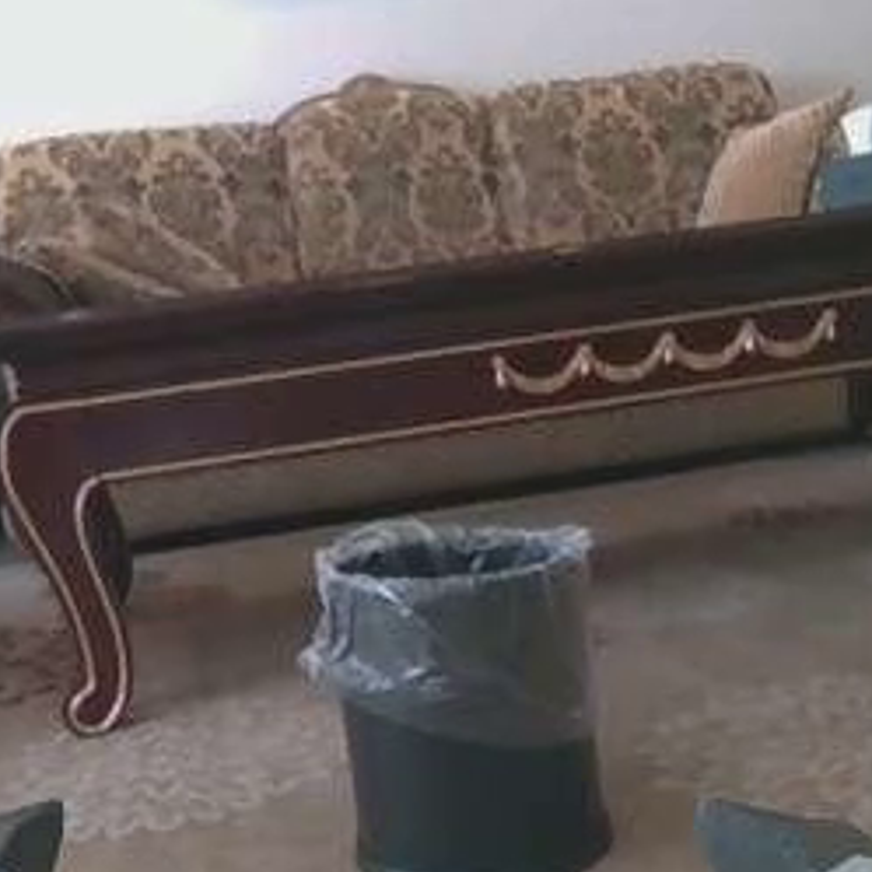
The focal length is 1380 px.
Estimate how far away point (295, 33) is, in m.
3.682
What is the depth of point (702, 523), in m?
2.463
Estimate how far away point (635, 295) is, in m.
1.704
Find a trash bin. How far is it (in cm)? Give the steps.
Pixel: (453, 632)
Edges: (345, 716), (590, 698)
Size in pixels = sqrt((590 - 345)**2 + (716 - 698)**2) = 246 px
True size ~ 20.0 cm
Depth = focal length * true size / size in pixels = 1380 * 20.0 / 246 = 112.2 cm
